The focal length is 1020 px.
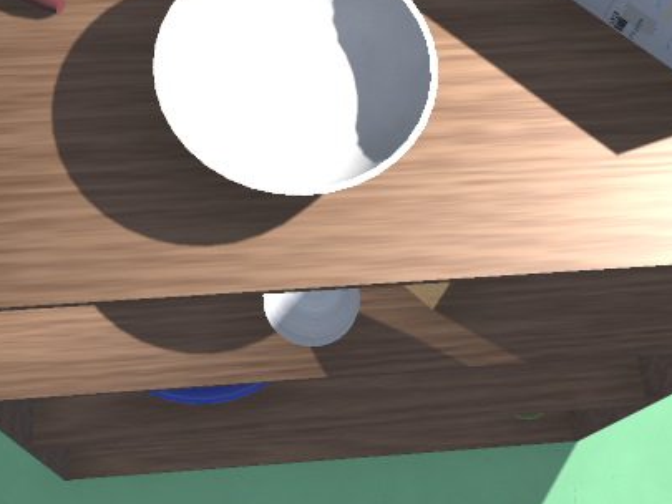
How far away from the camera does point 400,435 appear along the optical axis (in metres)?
0.983

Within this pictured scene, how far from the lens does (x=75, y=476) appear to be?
942mm

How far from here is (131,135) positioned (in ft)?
1.486

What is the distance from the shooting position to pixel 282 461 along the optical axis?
965 millimetres

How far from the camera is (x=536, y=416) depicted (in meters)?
0.978

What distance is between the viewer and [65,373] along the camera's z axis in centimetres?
60.1

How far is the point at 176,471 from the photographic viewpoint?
95.7cm

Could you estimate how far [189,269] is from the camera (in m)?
0.435

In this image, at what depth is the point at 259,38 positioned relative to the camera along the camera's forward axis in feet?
1.544
